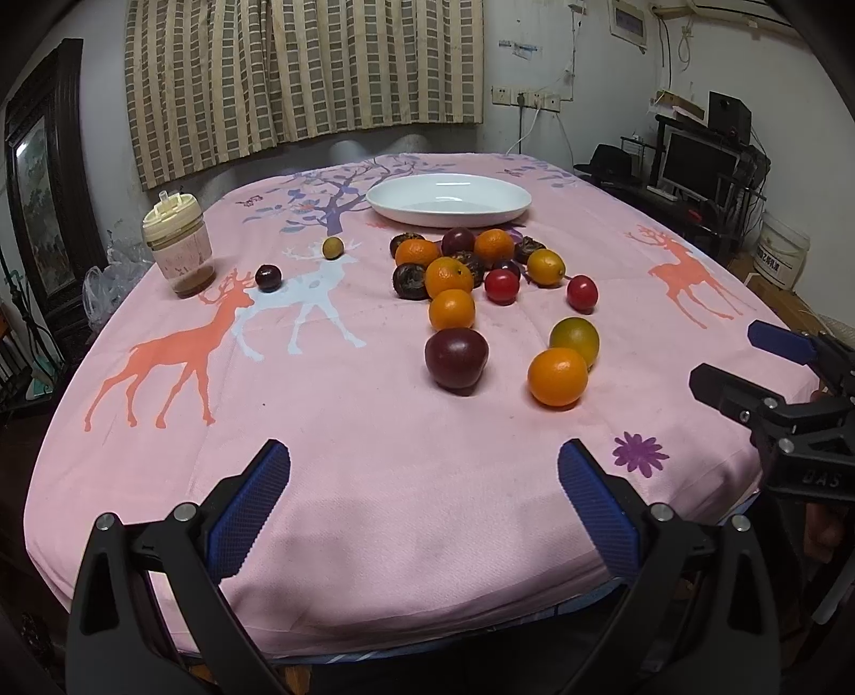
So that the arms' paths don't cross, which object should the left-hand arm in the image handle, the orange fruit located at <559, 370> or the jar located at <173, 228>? the jar
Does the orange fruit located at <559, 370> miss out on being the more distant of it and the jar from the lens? yes
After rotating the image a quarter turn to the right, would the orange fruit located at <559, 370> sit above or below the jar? below
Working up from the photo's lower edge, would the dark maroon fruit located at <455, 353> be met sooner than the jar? yes
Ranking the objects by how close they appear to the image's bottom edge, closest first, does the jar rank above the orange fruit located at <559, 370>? no
